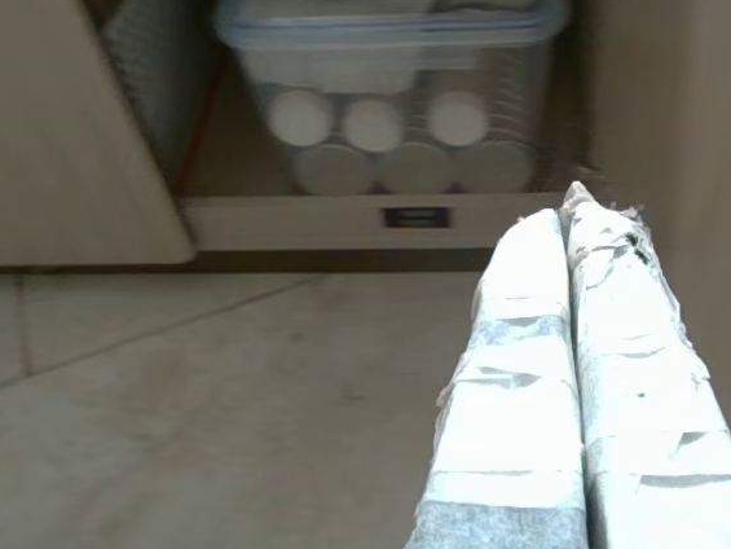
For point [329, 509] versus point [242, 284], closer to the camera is point [329, 509].
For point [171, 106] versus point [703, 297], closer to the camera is point [703, 297].
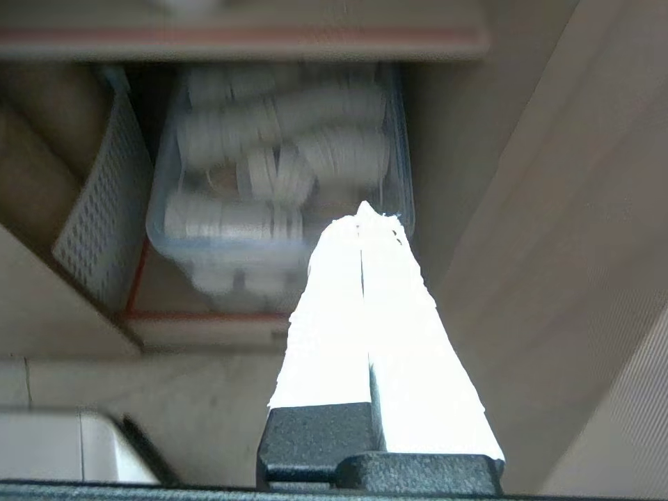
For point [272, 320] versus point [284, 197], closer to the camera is point [284, 197].
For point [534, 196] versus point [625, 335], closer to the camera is point [625, 335].
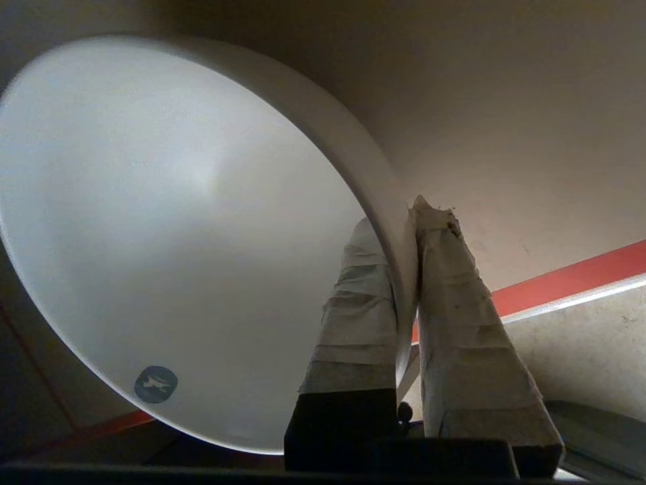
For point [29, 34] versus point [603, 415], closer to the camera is point [29, 34].
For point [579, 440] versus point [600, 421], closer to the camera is point [579, 440].
